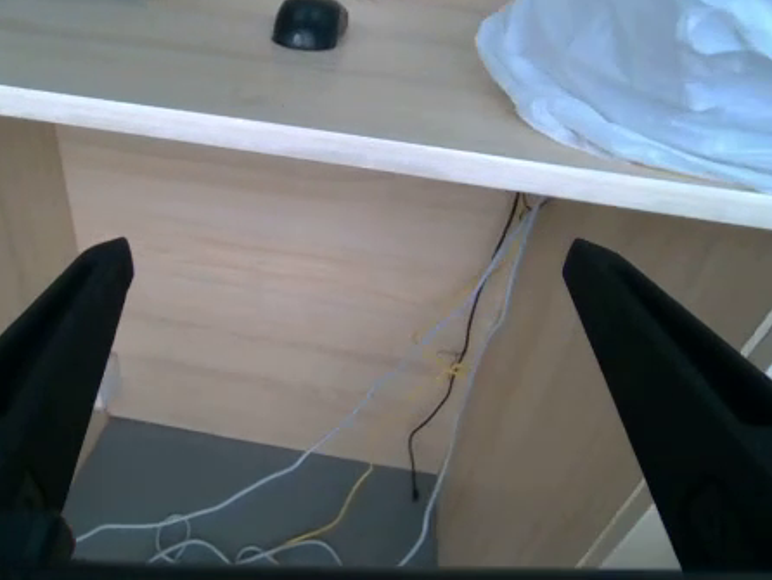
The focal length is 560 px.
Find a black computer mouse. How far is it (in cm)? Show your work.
Location: (308, 26)
Opposite edges: (276, 21), (347, 21)
Apparent span = 347 - 276 = 71 px
True span ≈ 5.6 cm
Depth = focal length × true span / apparent span = 560 × 5.6 / 71 = 44.2 cm
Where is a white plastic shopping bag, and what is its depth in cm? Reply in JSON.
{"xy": [679, 61], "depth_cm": 24.9}
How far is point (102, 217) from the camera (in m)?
0.92
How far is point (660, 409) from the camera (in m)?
0.09
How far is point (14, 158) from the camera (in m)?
0.76
